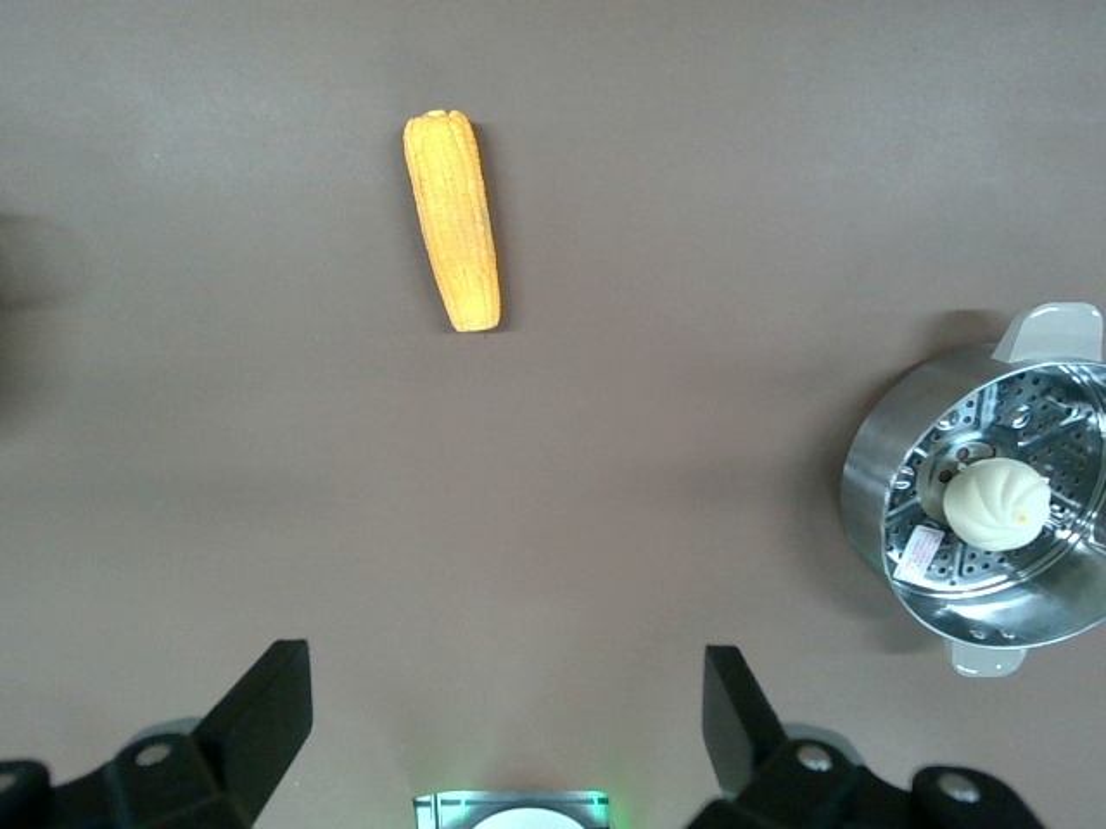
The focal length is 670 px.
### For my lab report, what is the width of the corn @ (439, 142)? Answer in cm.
Roughly 4.8 cm.

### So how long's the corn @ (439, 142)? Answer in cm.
close to 15.4 cm

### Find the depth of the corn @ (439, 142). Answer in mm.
Depth: 453 mm.

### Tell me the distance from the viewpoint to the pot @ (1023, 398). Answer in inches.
It's roughly 21.7 in from the lens.

